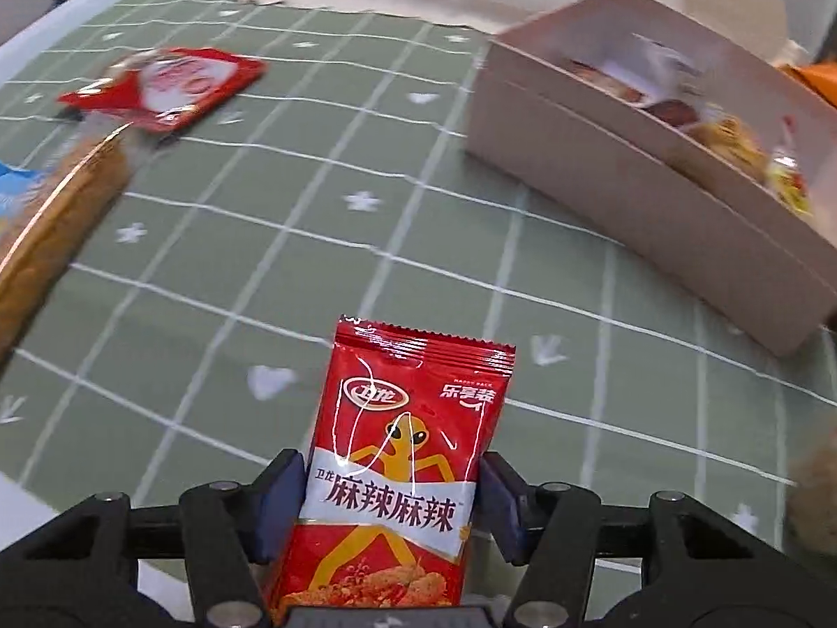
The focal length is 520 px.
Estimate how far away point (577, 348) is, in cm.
19.9
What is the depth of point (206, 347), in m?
0.19
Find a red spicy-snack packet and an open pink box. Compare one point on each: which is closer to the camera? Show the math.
Red spicy-snack packet: at (406, 468), depth ≈ 12.9 cm
Open pink box: at (661, 175), depth ≈ 19.4 cm
Depths: 12.9 < 19.4
Closer to the camera: red spicy-snack packet
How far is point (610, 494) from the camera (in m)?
0.17
